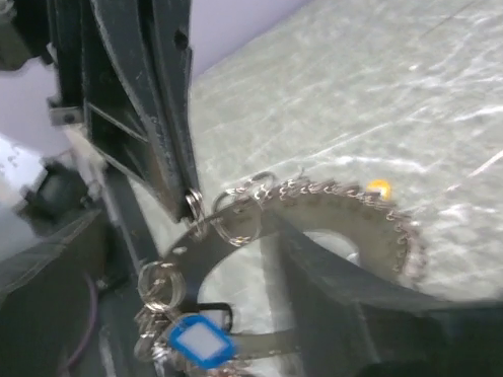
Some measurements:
In distance from the camera, the blue key tag located at column 195, row 337 compared with the yellow tag located at column 382, row 183 is closer.
From the camera's view, the hand is located, with respect to the yellow tag located at column 382, row 183, on the left.
The photo shows the blue key tag located at column 195, row 337, relative to the yellow tag located at column 382, row 183, on the left.
